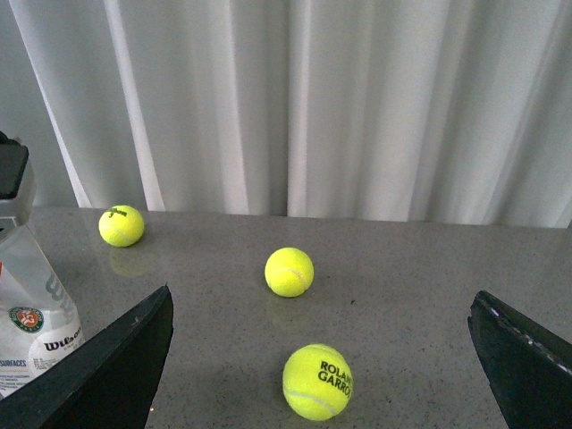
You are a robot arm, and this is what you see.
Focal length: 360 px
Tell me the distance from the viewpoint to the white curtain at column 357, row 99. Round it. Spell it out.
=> fifty-nine centimetres
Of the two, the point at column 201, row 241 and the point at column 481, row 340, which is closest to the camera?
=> the point at column 481, row 340
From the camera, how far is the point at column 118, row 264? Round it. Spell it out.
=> fifty-six centimetres
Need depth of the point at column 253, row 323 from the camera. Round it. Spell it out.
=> forty-six centimetres
